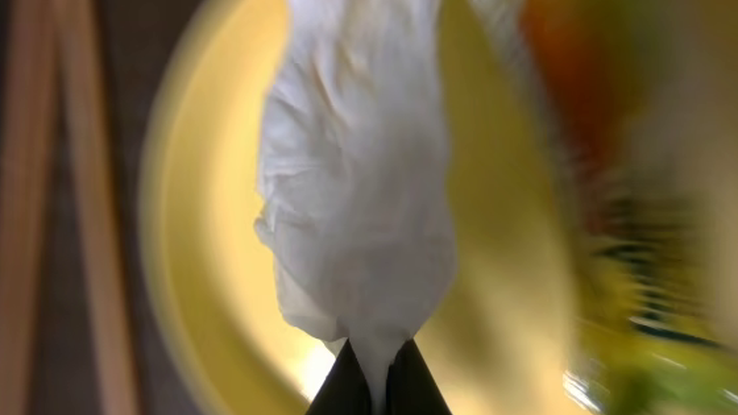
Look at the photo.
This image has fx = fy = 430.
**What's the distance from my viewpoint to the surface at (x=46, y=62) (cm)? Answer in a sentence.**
The surface at (x=46, y=62) sits about 16.1 cm away.

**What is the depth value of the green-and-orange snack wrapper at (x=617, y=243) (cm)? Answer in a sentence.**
It's roughly 11.7 cm from the lens.

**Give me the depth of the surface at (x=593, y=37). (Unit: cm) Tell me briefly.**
Estimated at 11.3 cm.

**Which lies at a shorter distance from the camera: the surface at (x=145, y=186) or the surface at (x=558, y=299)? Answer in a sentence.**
That's the surface at (x=558, y=299).

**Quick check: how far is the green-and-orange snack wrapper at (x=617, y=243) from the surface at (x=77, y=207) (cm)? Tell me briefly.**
Around 18.5 cm, point to point.

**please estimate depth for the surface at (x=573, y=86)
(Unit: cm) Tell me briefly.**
Close to 11.6 cm.

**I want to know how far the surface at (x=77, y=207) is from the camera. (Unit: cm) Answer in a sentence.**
The surface at (x=77, y=207) sits about 16.2 cm away.

